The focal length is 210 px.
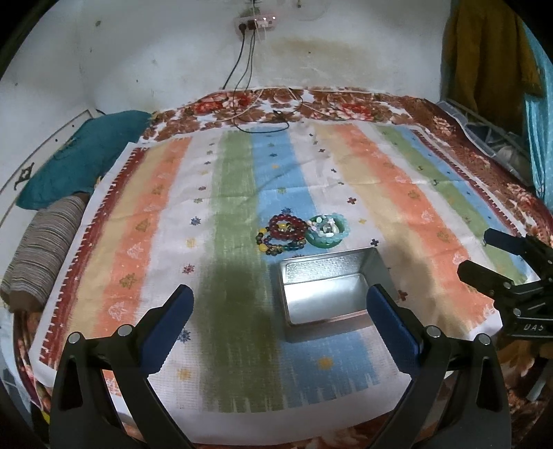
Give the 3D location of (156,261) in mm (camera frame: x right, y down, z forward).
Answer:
(-226, 61, 337)

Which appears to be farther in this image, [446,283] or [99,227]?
[99,227]

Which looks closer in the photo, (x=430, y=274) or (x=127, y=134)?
(x=430, y=274)

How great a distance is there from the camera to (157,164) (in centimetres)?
57.8

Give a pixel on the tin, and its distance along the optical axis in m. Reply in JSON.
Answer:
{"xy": [328, 266], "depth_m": 0.290}

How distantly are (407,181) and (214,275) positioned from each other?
1.735 ft

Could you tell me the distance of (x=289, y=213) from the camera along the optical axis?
426 millimetres

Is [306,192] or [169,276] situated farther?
[306,192]

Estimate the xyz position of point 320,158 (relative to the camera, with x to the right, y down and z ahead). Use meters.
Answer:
(0.110, -0.191, 0.559)

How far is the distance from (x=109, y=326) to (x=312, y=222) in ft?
1.36

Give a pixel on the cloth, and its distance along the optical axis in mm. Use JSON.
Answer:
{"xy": [155, 221], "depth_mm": 406}

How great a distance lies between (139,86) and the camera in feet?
2.36

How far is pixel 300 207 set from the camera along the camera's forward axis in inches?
17.03

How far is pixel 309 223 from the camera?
1.296 feet

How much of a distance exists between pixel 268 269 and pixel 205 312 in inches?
4.67

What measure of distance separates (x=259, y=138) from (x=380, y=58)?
2.837ft

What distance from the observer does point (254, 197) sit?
0.46 meters

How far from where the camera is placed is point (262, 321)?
270 mm

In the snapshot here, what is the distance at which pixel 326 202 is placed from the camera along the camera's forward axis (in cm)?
43.9
